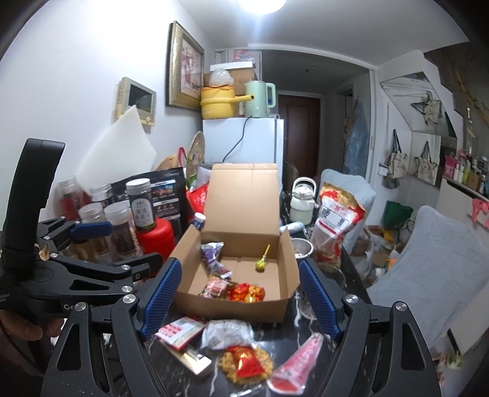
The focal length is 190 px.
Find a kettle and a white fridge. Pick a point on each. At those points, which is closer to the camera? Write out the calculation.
Kettle: at (303, 204), depth ≈ 71.3 cm
White fridge: at (262, 143), depth ≈ 110.9 cm
Comparison: 71.3 < 110.9
Closer to the camera: kettle
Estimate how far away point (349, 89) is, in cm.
200.3
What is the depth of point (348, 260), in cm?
53.3
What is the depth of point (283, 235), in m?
0.50
